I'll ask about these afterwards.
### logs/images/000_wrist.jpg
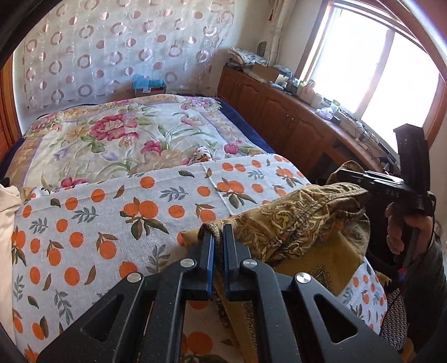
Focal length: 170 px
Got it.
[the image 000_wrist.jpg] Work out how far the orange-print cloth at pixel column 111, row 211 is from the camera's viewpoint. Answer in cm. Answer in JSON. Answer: {"value_cm": 17.4}
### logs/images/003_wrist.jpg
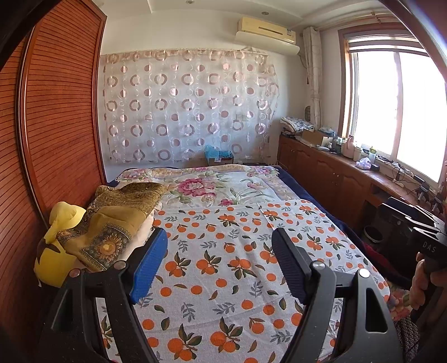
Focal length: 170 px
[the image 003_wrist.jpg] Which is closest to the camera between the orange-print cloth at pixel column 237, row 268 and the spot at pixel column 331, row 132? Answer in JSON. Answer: {"value": "orange-print cloth at pixel column 237, row 268"}
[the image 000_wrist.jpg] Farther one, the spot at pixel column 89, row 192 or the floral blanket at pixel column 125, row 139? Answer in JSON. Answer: {"value": "floral blanket at pixel column 125, row 139"}
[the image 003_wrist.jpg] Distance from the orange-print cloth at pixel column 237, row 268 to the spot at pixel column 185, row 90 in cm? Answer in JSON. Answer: {"value_cm": 191.3}
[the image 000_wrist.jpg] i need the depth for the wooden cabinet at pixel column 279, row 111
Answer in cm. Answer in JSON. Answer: {"value_cm": 127.2}
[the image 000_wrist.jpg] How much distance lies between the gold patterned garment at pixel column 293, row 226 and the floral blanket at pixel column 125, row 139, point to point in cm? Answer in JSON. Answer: {"value_cm": 75.5}
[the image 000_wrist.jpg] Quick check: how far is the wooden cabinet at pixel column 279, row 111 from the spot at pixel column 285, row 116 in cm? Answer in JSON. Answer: {"value_cm": 7.7}
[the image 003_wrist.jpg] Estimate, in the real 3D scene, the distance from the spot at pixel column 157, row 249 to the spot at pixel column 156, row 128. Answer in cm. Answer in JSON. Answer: {"value_cm": 198.5}
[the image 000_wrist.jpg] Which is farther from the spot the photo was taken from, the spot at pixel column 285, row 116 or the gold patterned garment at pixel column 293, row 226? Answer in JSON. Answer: {"value": "spot at pixel column 285, row 116"}
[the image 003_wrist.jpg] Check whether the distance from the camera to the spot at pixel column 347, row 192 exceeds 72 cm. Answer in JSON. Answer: {"value": true}
